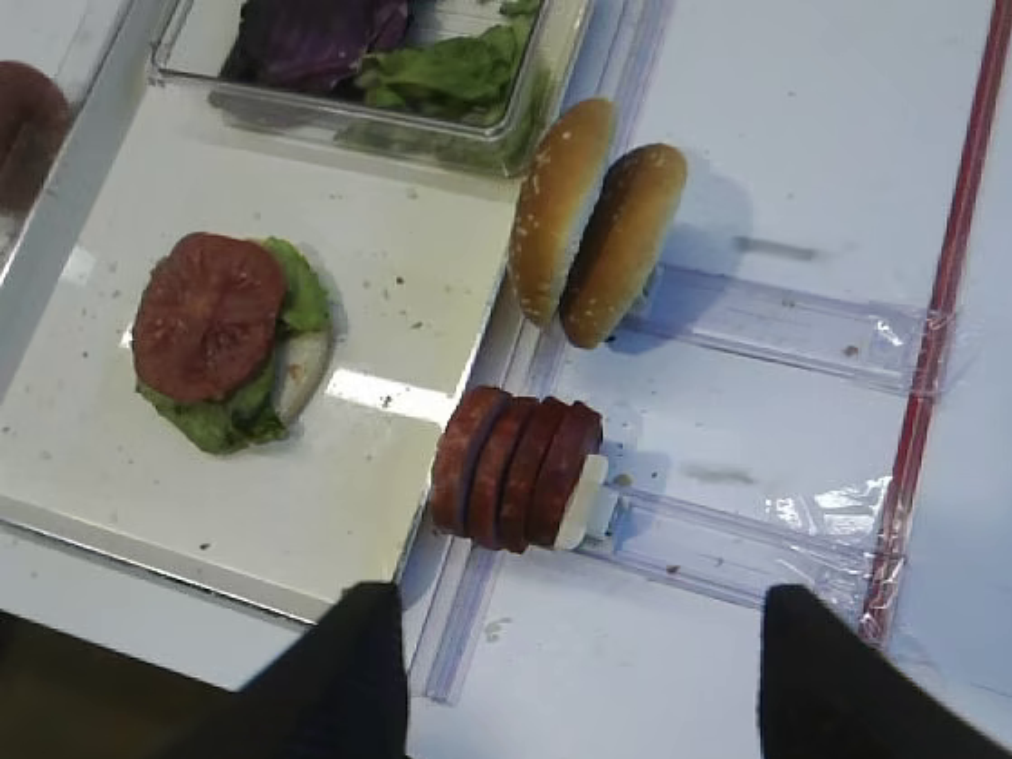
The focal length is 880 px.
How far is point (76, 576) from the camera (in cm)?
42.3
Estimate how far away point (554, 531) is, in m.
0.35
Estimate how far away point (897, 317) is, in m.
0.39
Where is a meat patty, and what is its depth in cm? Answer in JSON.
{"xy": [210, 303], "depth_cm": 40.8}
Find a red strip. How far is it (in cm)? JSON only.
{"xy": [947, 285], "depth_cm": 39.5}
